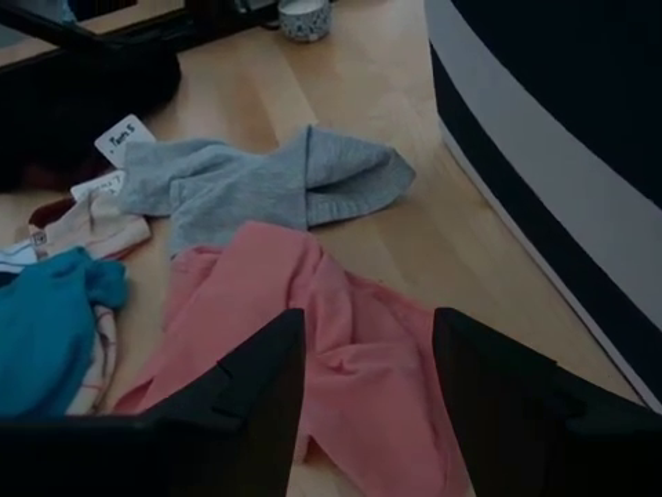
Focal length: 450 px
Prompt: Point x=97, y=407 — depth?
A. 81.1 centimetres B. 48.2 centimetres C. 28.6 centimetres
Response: C

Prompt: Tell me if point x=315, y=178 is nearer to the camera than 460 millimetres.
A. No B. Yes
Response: B

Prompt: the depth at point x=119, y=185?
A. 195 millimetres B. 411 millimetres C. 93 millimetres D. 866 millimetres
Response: B

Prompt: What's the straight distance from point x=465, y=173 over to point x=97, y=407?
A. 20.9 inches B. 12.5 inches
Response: B

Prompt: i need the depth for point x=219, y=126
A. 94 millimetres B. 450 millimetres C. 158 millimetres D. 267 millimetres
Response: B

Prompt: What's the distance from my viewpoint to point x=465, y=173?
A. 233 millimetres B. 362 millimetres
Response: B

